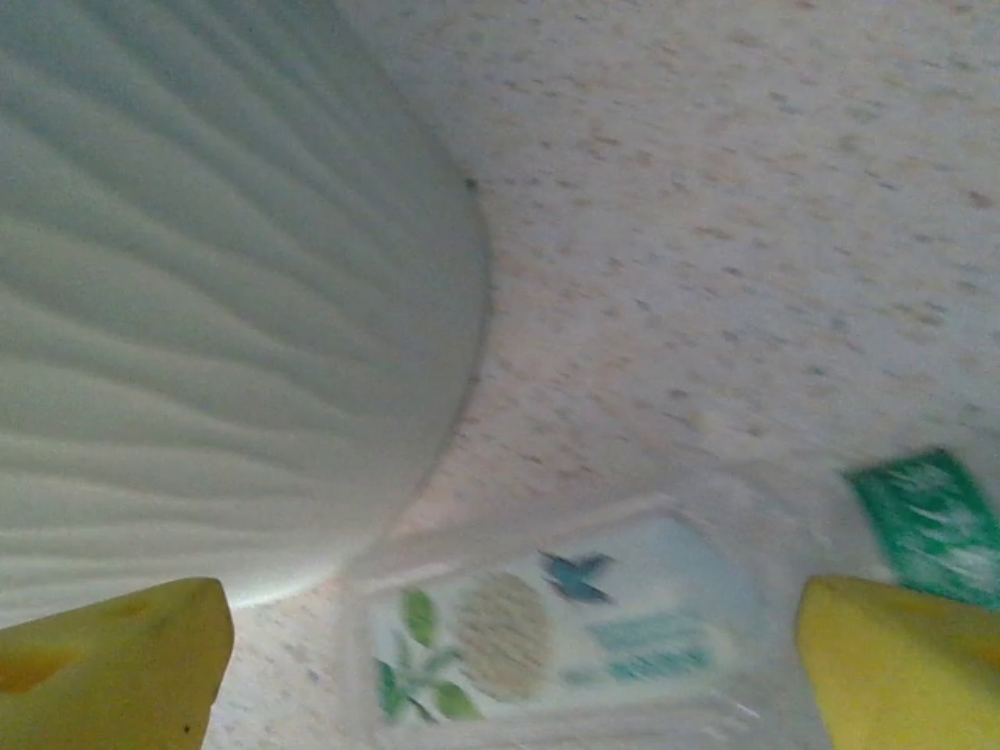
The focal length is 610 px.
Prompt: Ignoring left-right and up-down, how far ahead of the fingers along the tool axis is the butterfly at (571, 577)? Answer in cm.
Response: roughly 2.7 centimeters

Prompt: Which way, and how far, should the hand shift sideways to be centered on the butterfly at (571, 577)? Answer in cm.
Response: 1.3 centimeters right

